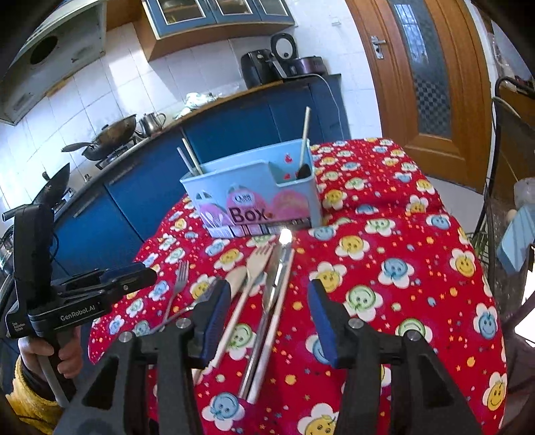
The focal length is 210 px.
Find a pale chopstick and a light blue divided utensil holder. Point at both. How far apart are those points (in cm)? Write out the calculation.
Pale chopstick: at (266, 352), depth ≈ 15.8 cm
Light blue divided utensil holder: at (249, 192), depth ≈ 26.0 cm
Offset across the image ≈ 15.8 cm
Depth offset = 26.0 − 15.8 = 10.2 cm
Distance = √(offset across the image² + depth offset²) = √(15.8² + 10.2²) = 18.8 cm
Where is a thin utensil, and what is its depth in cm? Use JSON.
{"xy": [259, 257], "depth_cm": 25.3}
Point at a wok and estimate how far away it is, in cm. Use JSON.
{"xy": [116, 135], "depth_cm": 64.0}
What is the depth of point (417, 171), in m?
0.29
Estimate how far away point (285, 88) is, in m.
0.93
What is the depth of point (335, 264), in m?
0.21
